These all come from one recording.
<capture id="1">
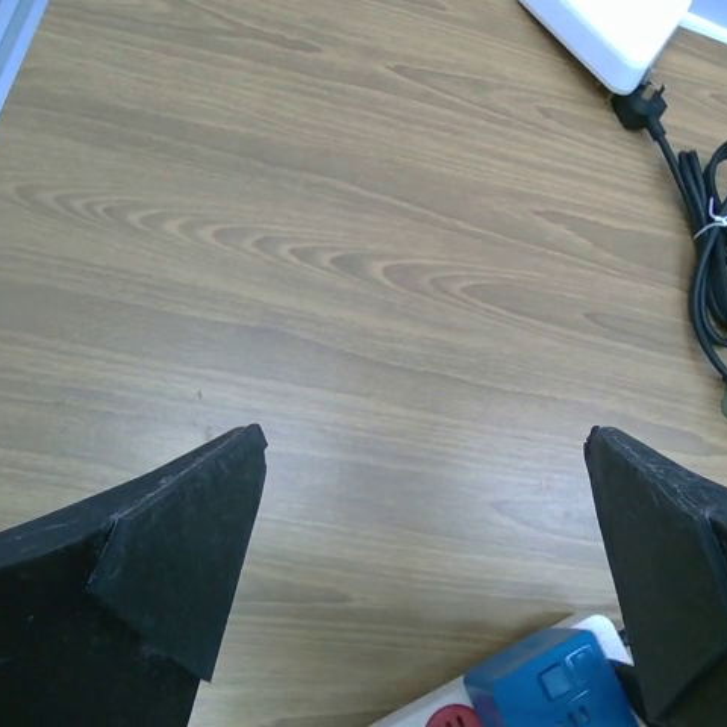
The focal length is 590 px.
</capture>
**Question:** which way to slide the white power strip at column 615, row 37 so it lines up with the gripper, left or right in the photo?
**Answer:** left

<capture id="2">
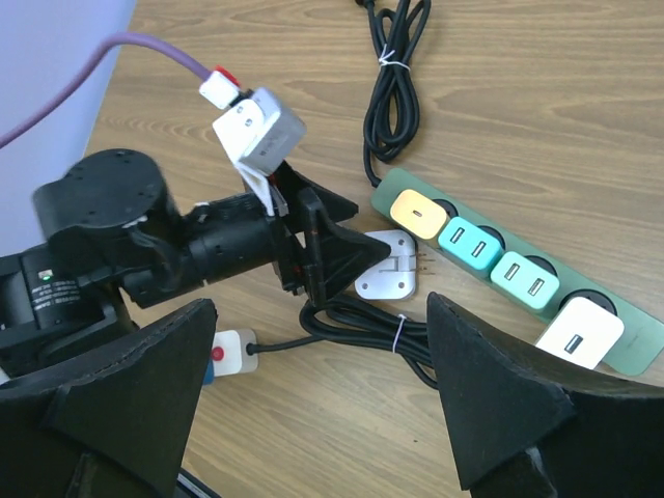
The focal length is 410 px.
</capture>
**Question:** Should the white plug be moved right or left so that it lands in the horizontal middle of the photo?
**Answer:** left

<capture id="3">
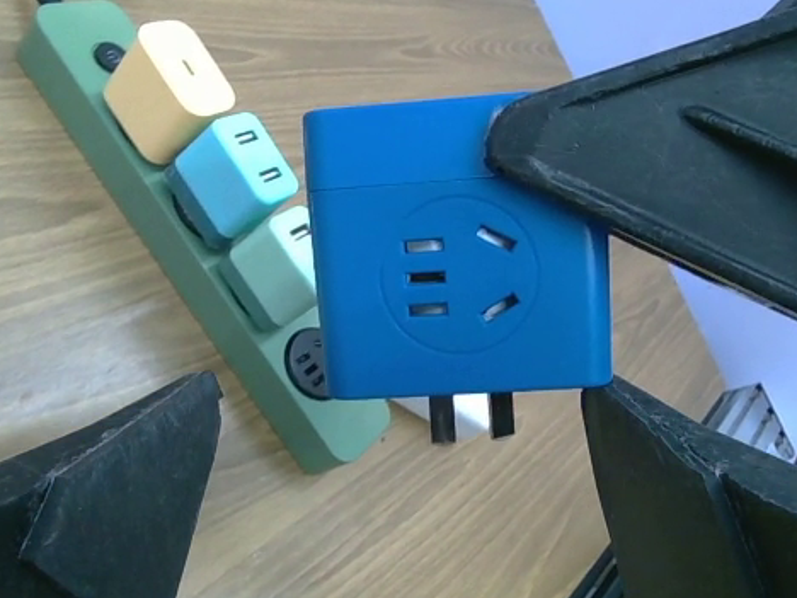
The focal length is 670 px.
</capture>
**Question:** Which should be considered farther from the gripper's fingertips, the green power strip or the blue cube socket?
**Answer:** the green power strip

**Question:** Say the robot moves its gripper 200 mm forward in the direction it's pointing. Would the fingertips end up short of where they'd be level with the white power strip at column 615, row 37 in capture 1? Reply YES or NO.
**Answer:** YES

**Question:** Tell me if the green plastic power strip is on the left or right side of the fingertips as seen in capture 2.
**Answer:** right

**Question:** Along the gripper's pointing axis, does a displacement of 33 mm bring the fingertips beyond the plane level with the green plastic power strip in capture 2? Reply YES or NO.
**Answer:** NO

